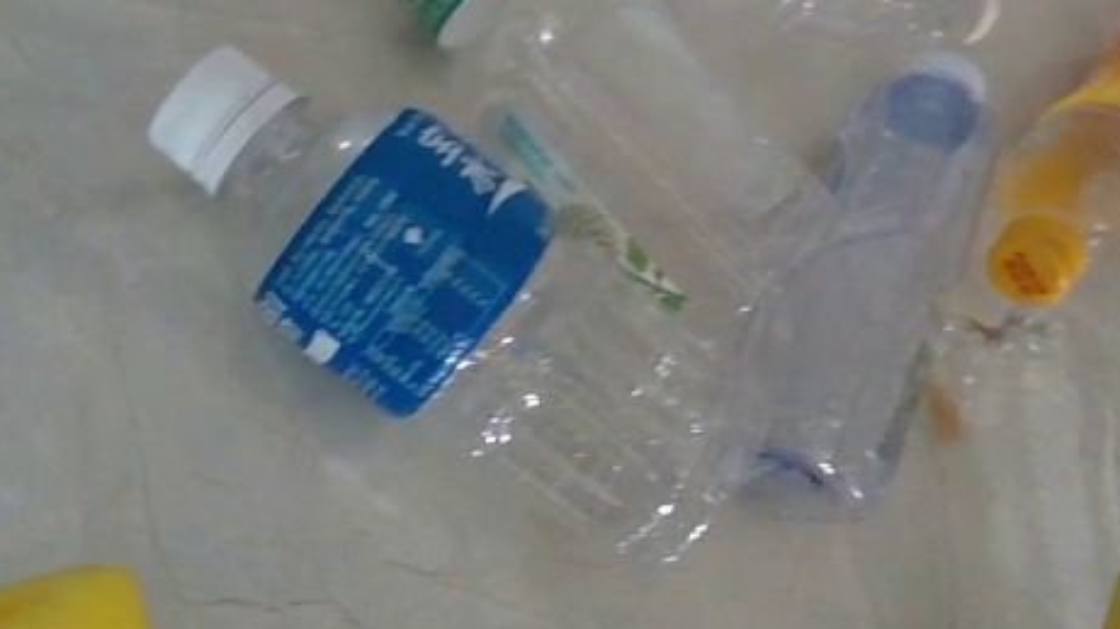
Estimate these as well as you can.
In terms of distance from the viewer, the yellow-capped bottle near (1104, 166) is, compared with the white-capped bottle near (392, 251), farther.
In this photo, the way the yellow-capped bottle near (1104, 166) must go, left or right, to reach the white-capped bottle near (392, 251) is left.
